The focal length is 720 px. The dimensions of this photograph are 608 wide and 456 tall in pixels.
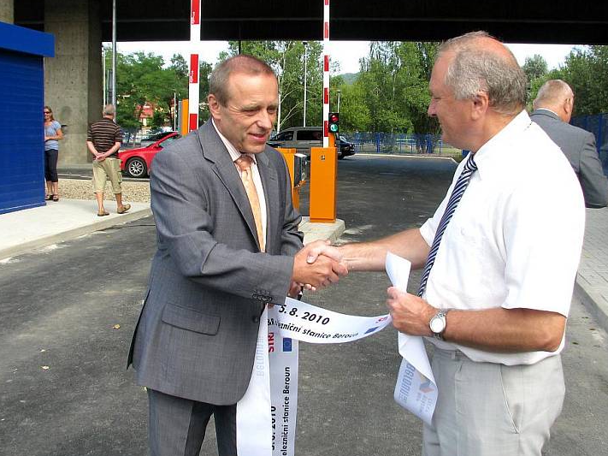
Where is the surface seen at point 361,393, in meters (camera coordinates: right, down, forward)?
(0.39, 1.11, 4.81)

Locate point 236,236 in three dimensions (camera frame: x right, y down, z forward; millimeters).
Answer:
(-238, 30, 2526)

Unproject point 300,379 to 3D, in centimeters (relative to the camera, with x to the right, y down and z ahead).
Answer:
(-2, 109, 515)

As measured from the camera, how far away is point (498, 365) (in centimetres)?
201

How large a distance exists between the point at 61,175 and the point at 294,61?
50.4 meters

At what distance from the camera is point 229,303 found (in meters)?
2.51

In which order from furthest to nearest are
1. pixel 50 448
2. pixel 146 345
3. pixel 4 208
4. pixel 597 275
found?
pixel 4 208
pixel 597 275
pixel 50 448
pixel 146 345

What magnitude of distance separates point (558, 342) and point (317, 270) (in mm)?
896

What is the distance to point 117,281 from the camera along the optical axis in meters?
8.19

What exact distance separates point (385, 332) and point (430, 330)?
173 inches

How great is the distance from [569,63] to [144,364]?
2605 inches

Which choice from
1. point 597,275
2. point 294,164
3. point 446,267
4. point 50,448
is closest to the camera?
point 446,267

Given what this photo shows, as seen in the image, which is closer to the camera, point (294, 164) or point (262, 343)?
point (262, 343)

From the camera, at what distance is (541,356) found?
79.1 inches

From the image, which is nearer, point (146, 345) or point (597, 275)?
point (146, 345)

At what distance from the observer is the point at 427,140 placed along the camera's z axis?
61.3 m

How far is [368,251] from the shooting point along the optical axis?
274cm

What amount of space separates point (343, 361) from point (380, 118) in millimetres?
65154

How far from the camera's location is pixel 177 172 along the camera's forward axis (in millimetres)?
2427

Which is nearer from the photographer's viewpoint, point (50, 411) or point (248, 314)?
point (248, 314)

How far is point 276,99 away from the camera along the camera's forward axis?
8.48 feet

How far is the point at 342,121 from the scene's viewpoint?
7421 cm

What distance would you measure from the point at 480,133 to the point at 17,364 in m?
4.41
